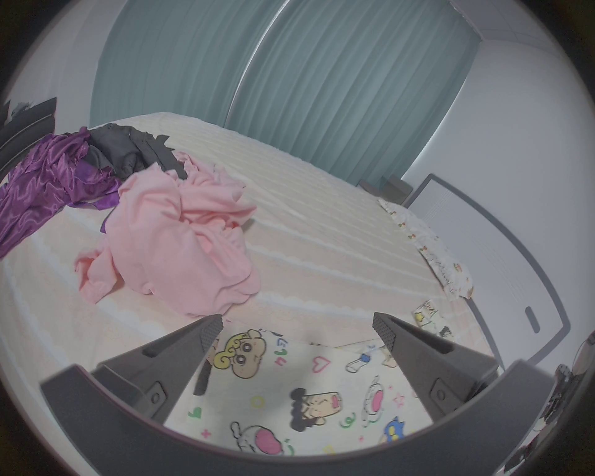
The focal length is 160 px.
### Report the depth value at pixel <415, 283>. I need it in centimetres.
41.5 cm

### between pixel <312, 96> and pixel <347, 126> which is further from camera
Pixel <347, 126>

### What's the straight distance from pixel <400, 231> over to pixel <356, 166> (centimetres)?
86.5 cm

### What's the z-distance of pixel <356, 166> from the camera (centimetres)?
135.6 cm

### What is the distance between the camera and pixel <297, 362> (centimetres)?
13.7 cm

